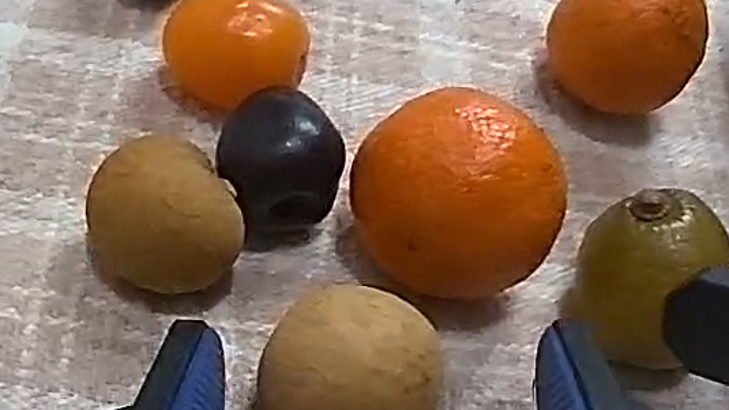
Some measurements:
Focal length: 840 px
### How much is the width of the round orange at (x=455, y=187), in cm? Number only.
3.5

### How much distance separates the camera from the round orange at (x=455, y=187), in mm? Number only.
131

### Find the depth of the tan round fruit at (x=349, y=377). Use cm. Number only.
11.1

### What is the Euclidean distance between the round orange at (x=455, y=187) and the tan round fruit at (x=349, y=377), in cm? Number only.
3.5

